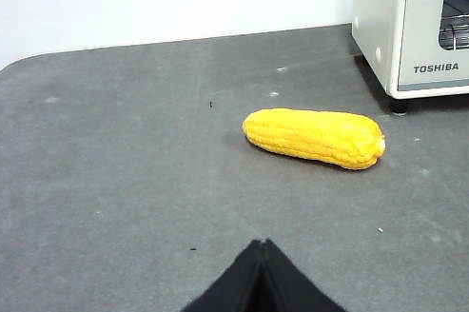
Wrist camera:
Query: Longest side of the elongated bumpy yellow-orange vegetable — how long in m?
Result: Roughly 0.132 m.
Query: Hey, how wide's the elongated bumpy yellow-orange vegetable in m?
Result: Roughly 0.042 m.
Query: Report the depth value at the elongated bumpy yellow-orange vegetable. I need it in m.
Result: Roughly 0.360 m.
